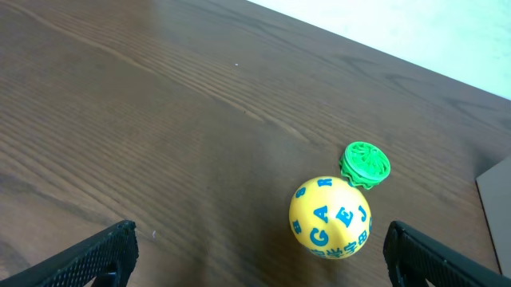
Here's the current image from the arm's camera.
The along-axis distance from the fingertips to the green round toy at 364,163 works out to 17 cm.
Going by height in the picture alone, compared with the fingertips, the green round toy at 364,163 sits higher.
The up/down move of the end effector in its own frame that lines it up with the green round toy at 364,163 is 7 cm down.
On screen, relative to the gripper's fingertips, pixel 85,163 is higher.
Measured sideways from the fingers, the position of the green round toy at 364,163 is 12 cm right.
